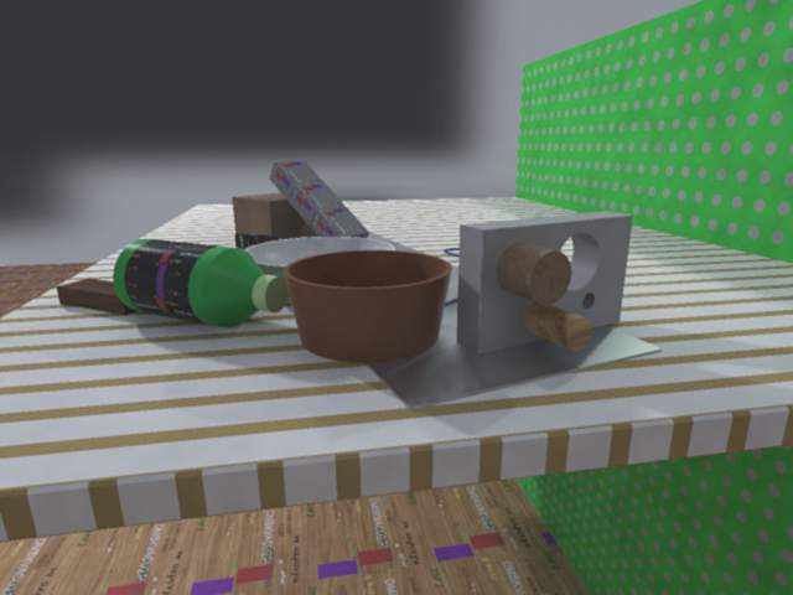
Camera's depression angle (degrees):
17°
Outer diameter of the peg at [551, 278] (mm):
38 mm
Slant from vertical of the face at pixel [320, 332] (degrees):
10°
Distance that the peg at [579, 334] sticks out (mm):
44 mm
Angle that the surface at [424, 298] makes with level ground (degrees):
81°
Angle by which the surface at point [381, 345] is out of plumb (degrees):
10°
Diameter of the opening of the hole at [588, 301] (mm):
14 mm
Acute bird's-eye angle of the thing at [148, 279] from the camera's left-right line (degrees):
26°
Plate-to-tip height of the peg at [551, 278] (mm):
35 mm
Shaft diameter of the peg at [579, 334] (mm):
25 mm
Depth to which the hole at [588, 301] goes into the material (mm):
7 mm
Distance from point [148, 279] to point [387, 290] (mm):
224 mm
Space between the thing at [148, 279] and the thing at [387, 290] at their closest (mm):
10 mm
